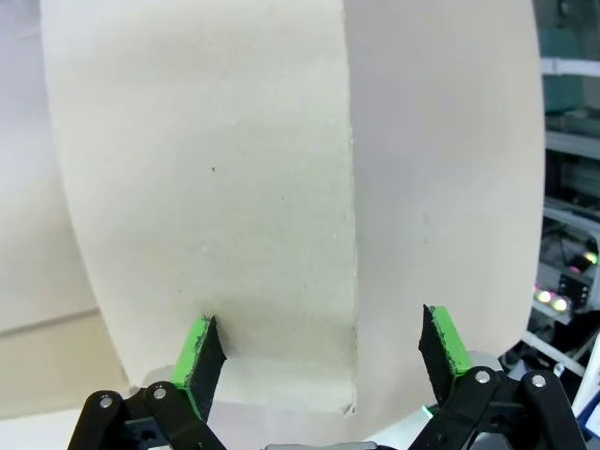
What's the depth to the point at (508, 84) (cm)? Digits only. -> 35
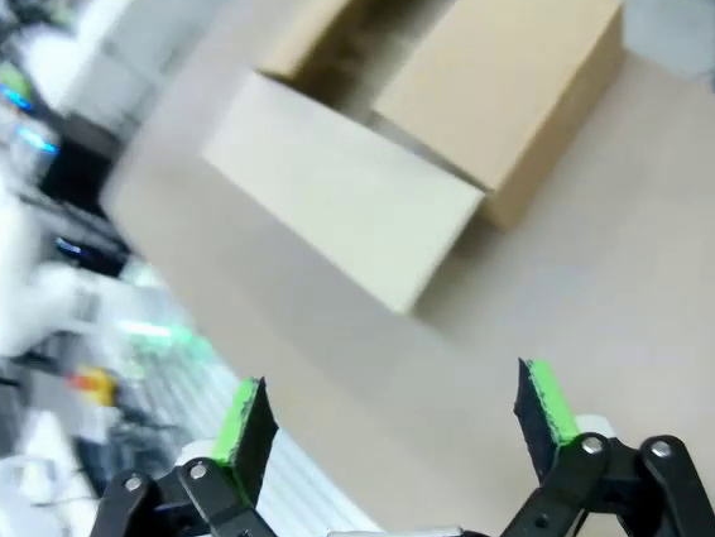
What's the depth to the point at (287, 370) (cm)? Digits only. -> 53
